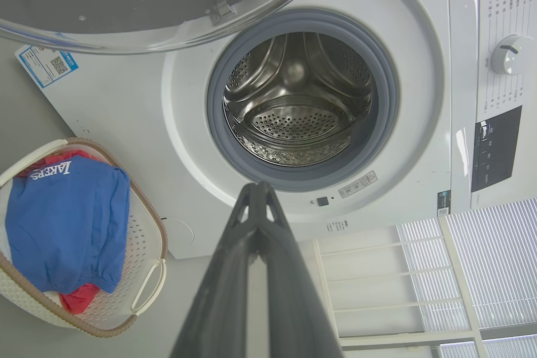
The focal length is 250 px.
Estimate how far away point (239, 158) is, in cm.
53.1
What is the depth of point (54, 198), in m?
0.376
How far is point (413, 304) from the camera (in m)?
1.630
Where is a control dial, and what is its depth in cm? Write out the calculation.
Pixel: (510, 53)
Opposite edges: (508, 74), (514, 34)
Apparent size = sqrt((514 - 508)**2 + (74 - 34)**2) = 40 px
Actual size ~ 5.7 cm
Depth = focal length * actual size / apparent size = 250 * 5.7 / 40 = 35.6 cm
